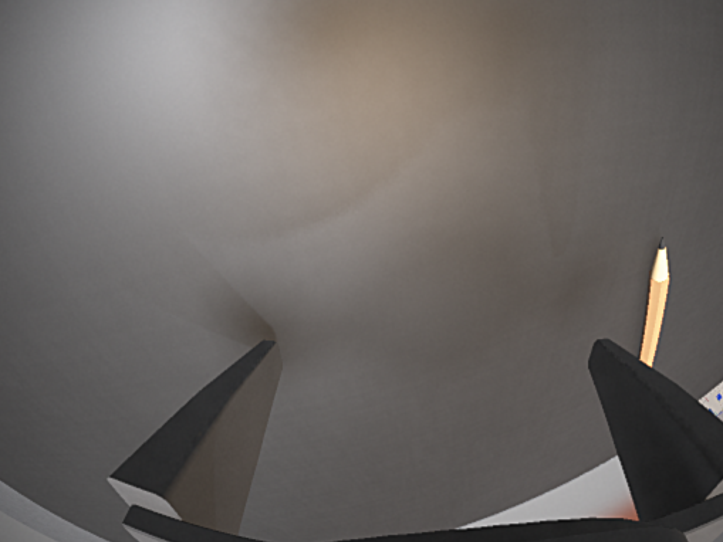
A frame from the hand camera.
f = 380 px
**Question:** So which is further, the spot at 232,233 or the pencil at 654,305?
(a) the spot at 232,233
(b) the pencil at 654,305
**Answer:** b

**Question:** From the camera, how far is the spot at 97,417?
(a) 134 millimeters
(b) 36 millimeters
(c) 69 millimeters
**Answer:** a

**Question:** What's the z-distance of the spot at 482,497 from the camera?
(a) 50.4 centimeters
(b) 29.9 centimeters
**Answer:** b

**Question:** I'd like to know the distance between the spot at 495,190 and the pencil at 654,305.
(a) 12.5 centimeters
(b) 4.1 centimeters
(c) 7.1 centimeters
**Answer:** a

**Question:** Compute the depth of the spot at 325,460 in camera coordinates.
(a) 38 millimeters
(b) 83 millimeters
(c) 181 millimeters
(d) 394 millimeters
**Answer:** c

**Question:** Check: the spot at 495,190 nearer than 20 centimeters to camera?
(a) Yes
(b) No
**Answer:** a

